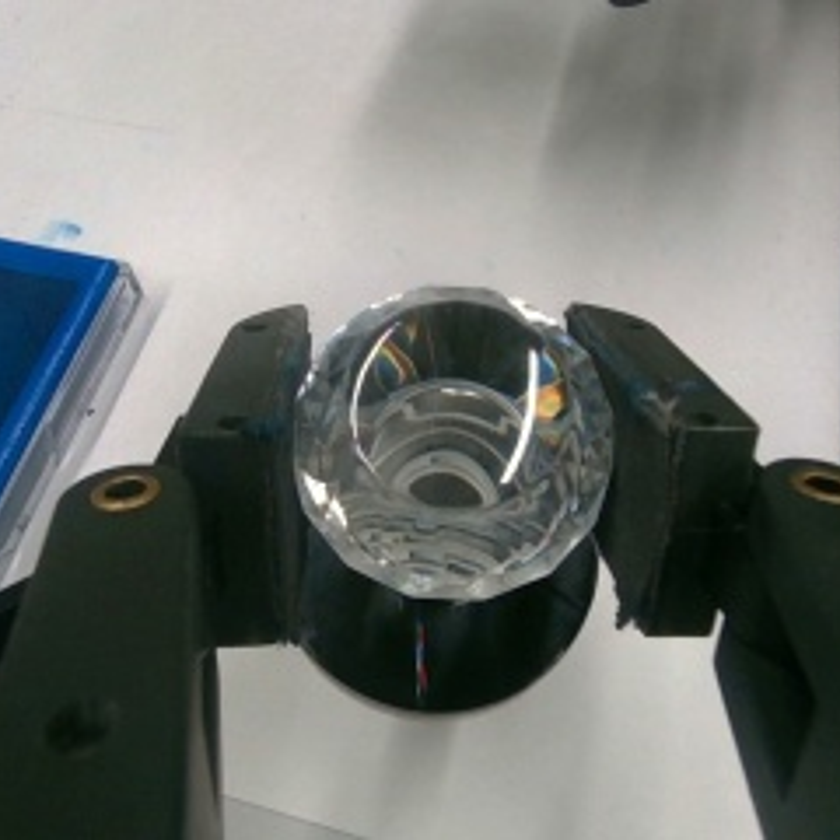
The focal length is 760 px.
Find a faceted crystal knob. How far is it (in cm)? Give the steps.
Position in the image: (453, 411)
Opposite edges: (453, 288), (453, 596)
Size in the image = 596 - 288 = 308 px
Physical size ≈ 4.0 cm
Depth = focal length × physical size / size in the image = 760 × 4.0 / 308 = 9.9 cm
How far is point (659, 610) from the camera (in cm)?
8.6
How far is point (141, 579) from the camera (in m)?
0.065
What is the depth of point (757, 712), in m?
0.074
